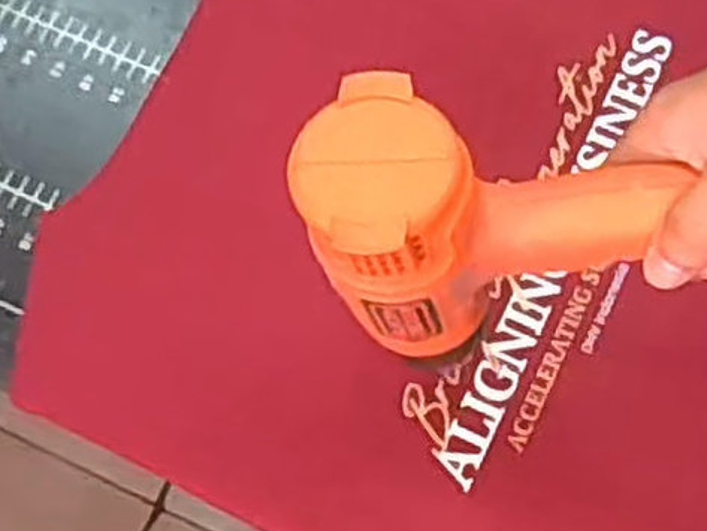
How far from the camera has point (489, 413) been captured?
0.56 m

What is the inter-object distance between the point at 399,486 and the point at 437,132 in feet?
0.81

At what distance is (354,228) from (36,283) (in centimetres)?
29.9

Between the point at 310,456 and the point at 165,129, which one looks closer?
the point at 310,456

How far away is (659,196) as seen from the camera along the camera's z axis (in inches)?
14.58

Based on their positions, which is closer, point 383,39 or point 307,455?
point 307,455

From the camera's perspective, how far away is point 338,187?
366mm

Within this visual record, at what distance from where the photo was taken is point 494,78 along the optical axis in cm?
62.6

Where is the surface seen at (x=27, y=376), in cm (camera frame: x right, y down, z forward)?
(-17.0, 5.8, 57.1)

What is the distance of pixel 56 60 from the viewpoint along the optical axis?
2.134 feet

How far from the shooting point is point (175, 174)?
629mm

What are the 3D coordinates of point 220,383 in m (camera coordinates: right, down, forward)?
(-0.070, 0.063, 0.577)

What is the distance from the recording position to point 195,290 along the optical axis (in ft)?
1.97

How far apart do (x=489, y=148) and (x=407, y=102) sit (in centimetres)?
23.9

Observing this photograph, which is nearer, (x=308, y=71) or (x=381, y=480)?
(x=381, y=480)

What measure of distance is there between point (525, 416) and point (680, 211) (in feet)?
0.74

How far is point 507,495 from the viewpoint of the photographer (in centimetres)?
55.1

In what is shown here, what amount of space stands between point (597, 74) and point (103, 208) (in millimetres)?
297

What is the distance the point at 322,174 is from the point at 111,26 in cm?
33.5

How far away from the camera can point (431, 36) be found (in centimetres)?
63.9

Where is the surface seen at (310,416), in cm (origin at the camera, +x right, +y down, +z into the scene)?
(-2.2, 8.0, 56.9)
